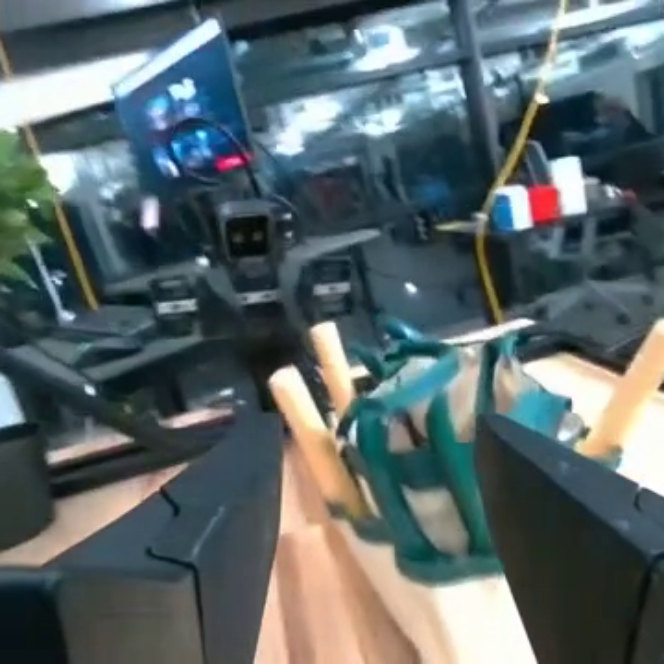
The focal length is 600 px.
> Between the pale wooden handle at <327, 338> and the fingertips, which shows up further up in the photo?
the pale wooden handle at <327, 338>
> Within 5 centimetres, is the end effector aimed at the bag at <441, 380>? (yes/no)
no
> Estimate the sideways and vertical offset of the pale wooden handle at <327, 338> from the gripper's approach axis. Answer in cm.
left 1.4 centimetres; down 8.4 centimetres
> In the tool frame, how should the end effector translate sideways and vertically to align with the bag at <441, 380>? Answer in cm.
right 4.1 centimetres; down 6.6 centimetres
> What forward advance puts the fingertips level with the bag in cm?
about 16.1 centimetres
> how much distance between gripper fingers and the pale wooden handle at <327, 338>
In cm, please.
about 27.8 centimetres
